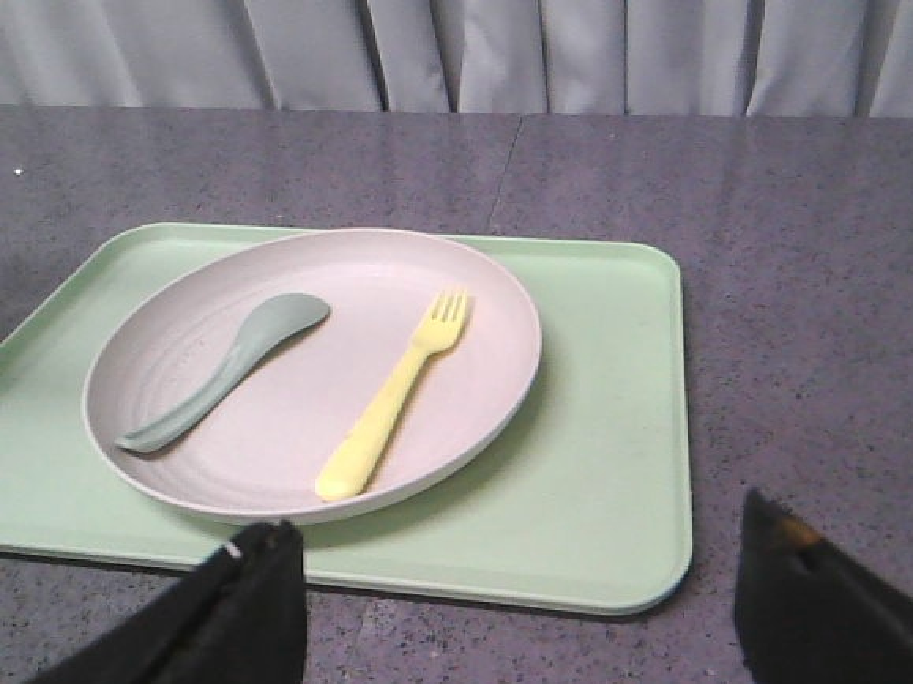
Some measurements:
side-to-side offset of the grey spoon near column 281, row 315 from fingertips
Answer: 12.6 cm to the left
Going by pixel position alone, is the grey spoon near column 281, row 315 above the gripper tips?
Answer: yes
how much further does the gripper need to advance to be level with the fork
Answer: roughly 20.8 cm
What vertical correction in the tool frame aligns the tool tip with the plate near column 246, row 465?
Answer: 10.4 cm down
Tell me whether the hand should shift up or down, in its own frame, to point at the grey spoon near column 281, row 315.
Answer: down
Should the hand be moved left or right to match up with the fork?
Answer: left
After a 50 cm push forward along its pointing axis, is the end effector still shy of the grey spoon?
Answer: no
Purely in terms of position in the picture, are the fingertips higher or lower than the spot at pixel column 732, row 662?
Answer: higher
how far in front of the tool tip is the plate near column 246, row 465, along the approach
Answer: roughly 22.7 cm
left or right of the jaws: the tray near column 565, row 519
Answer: right
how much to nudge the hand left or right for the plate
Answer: 12.4 cm to the left
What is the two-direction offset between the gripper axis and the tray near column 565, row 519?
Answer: 2.4 cm to the right, 11.1 cm down
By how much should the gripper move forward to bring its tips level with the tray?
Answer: roughly 19.2 cm
